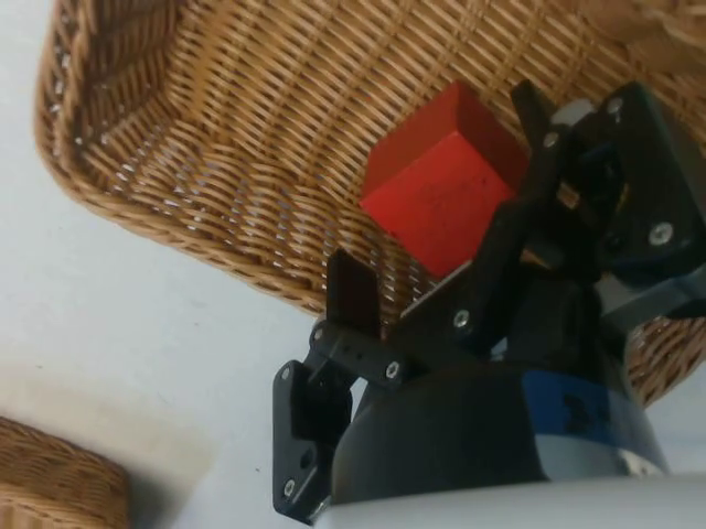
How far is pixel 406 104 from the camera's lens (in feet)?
0.96

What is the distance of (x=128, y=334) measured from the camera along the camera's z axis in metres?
0.42

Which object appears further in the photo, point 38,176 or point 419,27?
point 38,176

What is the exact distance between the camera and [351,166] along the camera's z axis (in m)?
0.32

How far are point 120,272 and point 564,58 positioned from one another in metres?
0.27

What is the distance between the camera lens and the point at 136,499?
1.790 ft

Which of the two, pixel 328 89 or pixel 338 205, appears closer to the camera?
pixel 328 89

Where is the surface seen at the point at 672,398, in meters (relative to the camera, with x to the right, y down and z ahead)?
(0.190, 0.073, 0.406)

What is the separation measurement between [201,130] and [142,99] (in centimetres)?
3.1

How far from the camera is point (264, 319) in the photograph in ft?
1.33

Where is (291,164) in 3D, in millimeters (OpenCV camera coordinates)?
(-30, -53, 319)

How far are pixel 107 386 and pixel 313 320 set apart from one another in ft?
0.53

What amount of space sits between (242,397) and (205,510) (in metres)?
0.15

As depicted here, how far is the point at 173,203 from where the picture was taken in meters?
0.29

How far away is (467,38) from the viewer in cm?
27.4

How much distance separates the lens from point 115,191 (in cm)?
28.2

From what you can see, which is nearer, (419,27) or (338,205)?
(419,27)

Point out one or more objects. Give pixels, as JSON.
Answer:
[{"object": "cube", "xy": [441, 191]}]
